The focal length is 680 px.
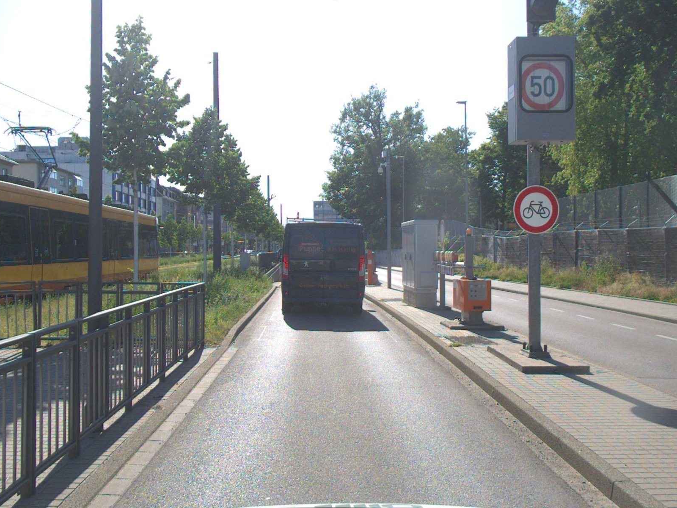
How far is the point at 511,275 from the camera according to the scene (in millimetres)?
34093

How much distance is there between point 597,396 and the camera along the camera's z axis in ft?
21.6

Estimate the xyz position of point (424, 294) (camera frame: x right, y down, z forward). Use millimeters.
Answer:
(2197, 981, 17529)

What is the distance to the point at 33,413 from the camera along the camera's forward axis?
4100 mm

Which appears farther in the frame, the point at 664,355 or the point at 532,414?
the point at 664,355

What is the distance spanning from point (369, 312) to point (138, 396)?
34.5 ft

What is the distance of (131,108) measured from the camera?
42.1 ft

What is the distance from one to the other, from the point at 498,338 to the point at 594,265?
59.7 ft

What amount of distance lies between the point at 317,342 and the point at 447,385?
361cm

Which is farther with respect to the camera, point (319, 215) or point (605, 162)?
point (605, 162)

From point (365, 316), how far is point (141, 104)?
21.3 ft

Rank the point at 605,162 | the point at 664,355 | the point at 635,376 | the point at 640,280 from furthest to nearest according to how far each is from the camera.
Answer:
the point at 605,162, the point at 640,280, the point at 664,355, the point at 635,376

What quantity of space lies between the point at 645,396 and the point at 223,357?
211 inches

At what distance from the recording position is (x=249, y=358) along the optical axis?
9351mm

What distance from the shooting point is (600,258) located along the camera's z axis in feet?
86.0

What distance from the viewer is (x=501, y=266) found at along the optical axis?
4024cm

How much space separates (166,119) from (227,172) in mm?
10178

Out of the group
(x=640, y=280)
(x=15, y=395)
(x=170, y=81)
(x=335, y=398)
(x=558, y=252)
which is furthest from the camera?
(x=558, y=252)

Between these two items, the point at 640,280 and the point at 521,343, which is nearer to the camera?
the point at 521,343

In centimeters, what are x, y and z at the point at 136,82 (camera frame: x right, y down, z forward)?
(-407, -328, 1370)

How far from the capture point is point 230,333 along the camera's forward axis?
11.5 meters

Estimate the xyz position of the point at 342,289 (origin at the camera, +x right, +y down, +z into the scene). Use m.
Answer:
(0.10, 0.80, 15.86)

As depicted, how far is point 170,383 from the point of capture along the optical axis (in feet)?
24.3
